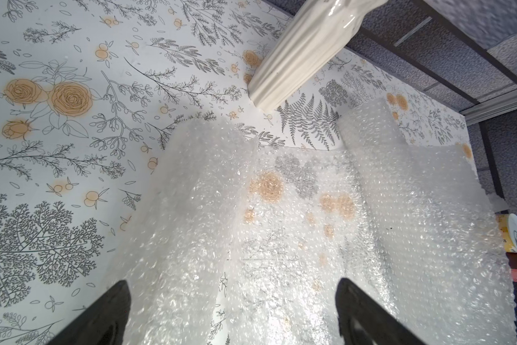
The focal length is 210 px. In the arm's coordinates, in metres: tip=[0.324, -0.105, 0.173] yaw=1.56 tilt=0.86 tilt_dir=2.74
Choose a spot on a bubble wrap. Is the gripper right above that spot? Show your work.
Bubble wrap: at (172, 247)
Where the gripper would land: (190, 268)
Error right in the image ~ -0.014 m
Error up in the image ~ 0.015 m
Image right, in the arm's axes = (cos(yaw), sin(yaw)) = (cos(1.56), sin(1.56)) = (0.011, 1.000)
Image up, in the arm's axes = (-sin(yaw), cos(yaw)) = (-1.000, 0.011)
Move = error right * image right + error up * image up = -0.014 * (0.011, 1.000) + 0.015 * (-1.000, 0.011) = (-0.015, -0.014) m
New position = tip + move = (0.324, -0.105) + (-0.015, -0.014) = (0.309, -0.119) m
Length of the move = sqrt((-0.015)**2 + (-0.014)**2) = 0.021 m
Lined up (within 0.02 m)? 0.021 >= 0.02, so no
